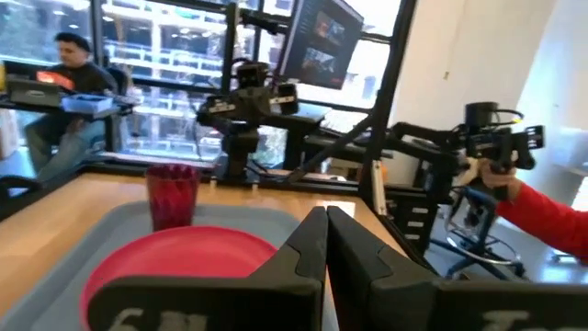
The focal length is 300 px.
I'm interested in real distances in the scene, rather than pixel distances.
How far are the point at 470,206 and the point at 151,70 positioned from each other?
11.096 ft

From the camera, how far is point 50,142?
2241 mm

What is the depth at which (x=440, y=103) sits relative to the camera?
3.250m

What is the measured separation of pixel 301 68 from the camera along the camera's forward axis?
1215 mm

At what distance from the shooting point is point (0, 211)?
19.01 inches

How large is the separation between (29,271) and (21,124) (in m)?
3.284

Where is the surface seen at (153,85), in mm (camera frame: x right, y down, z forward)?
(-1517, -885, 3144)

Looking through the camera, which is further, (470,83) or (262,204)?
(470,83)

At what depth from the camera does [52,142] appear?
2.248 metres

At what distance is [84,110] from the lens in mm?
1728

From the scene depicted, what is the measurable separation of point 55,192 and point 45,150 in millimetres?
2156

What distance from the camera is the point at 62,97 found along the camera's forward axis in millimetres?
1712

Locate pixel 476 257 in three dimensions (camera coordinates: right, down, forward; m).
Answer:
(1.402, 0.699, 2.301)

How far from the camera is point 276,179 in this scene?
0.824m

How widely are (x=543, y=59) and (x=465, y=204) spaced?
1.890m

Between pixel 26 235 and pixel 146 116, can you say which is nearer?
pixel 26 235

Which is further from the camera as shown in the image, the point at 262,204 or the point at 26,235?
the point at 262,204

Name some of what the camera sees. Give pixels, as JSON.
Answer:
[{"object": "red sleeve", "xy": [551, 211]}]
